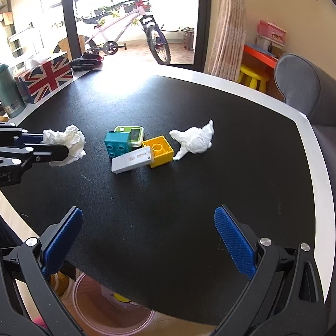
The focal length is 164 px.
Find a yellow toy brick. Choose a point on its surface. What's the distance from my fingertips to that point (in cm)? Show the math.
Where the fingertips would meet: at (148, 207), depth ≈ 12.9 cm
Yellow toy brick: at (159, 150), depth ≈ 20.6 cm
Forward = object depth − fingertip depth = 20.6 − 12.9 = 7.7 cm
Right of the fingertips ≈ 1.4 cm
Down from the fingertips ≈ -5.2 cm
Distance = √(forward² + right² + down²) = √(7.7² + 1.4² + (-5.2)²) = 9.4 cm
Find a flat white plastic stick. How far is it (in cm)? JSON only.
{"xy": [132, 159], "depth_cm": 19.8}
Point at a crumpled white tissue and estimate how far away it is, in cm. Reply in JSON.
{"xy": [195, 141], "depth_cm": 20.9}
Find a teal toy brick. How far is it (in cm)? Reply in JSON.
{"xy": [116, 143], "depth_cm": 20.9}
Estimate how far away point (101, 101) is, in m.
0.329
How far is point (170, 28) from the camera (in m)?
2.039
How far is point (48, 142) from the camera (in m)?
0.153
